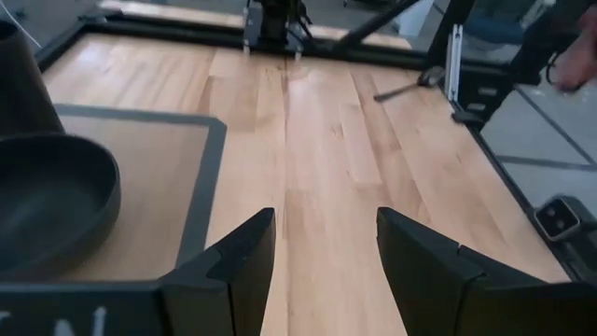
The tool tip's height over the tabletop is 205mm.
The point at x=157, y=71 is 0mm above the tabletop.
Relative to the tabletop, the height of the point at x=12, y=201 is 27mm.
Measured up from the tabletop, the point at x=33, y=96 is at 66mm.
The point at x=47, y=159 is 51mm above the tabletop.
